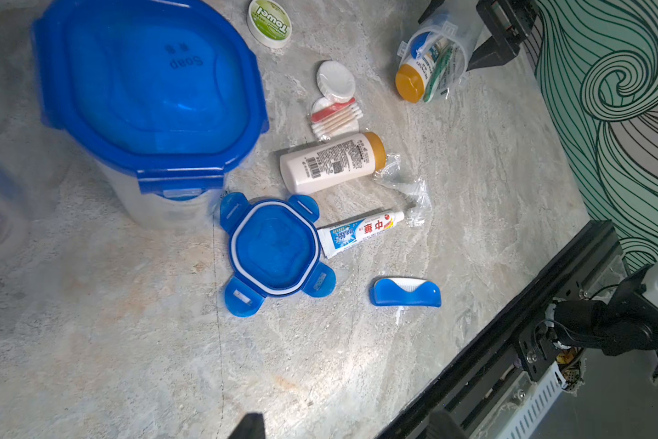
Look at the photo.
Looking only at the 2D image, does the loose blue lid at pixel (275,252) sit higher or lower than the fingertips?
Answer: Higher.
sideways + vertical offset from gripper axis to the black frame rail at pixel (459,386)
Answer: 138 millimeters to the right / 218 millimeters down.
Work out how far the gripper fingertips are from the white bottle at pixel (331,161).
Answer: Roughly 261 millimeters.
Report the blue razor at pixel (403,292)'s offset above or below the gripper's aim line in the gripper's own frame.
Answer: 113 millimeters down.
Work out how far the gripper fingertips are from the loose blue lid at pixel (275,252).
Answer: Roughly 208 millimeters.
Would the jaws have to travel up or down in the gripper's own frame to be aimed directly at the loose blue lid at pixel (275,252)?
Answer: Down.
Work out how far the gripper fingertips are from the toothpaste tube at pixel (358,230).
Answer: Roughly 249 millimeters.
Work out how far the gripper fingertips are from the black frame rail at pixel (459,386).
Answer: Roughly 325 millimeters.
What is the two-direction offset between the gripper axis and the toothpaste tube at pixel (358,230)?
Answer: 16 millimeters to the right / 48 millimeters down.
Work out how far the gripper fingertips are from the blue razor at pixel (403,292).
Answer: Roughly 264 millimeters.
